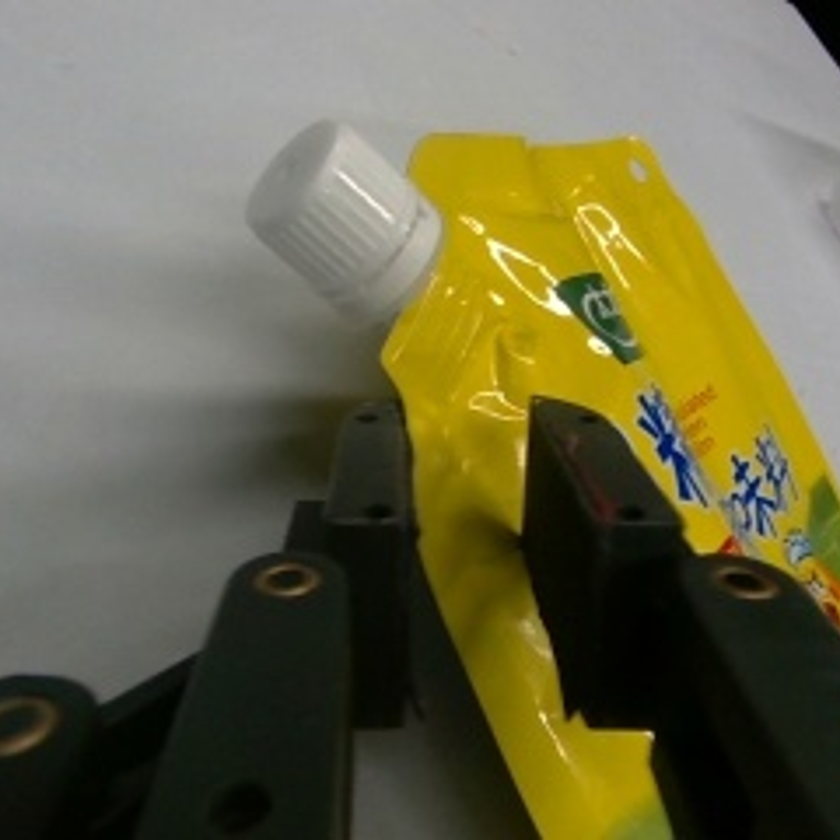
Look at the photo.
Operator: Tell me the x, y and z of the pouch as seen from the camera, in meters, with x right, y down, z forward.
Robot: [0.041, -0.003, 0.131]
